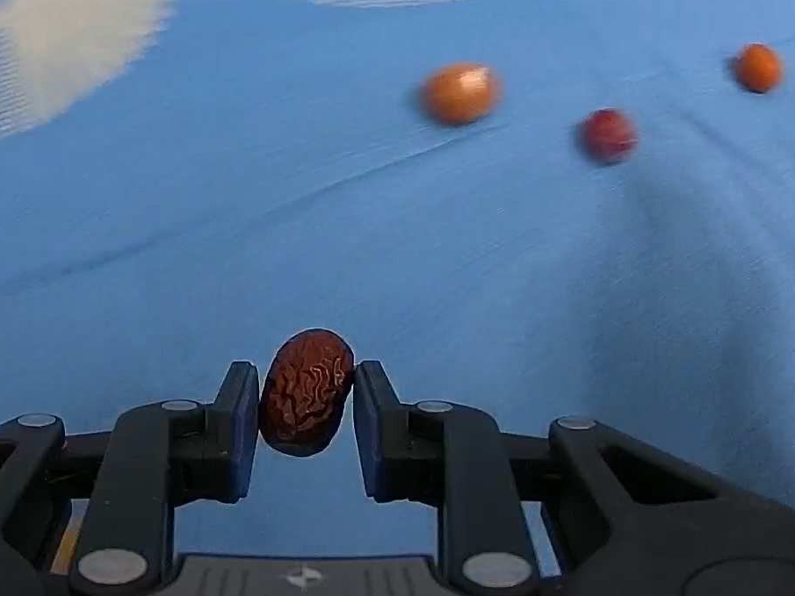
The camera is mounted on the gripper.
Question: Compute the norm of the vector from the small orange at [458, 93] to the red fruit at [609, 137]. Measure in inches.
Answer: 3.6 in

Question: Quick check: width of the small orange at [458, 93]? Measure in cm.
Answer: 4.4 cm

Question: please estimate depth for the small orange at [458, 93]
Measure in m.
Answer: 0.354 m

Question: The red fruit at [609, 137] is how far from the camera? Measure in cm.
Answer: 34.4 cm

